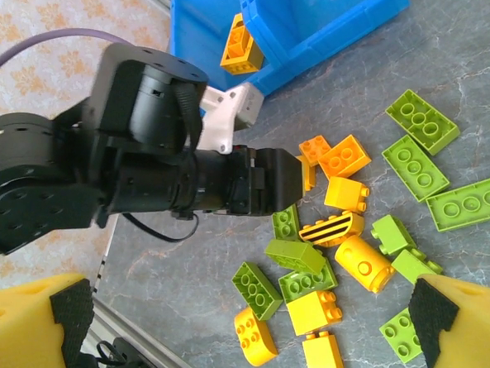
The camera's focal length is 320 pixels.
Prompt: If the orange block at 348,156 were slid left in the camera's view with the gripper held still, would the two get closer?
Response: yes

Prompt: If someone blew on the orange block at 348,156 from the side facing the middle of the photo, which way would it drift in the image, right or left?
Response: right

Prompt: A cursor meant for the lime green brick at 294,255 was placed on the lime green lego at 420,119 by mistake. Which direction, as seen in this photo, corrects it: right or left?
Response: left

Prompt: If a laser dot intended for the lime green brick at 294,255 fell on the lime green lego at 420,119, would the dot be off to the left or right of where it should be?
Response: right

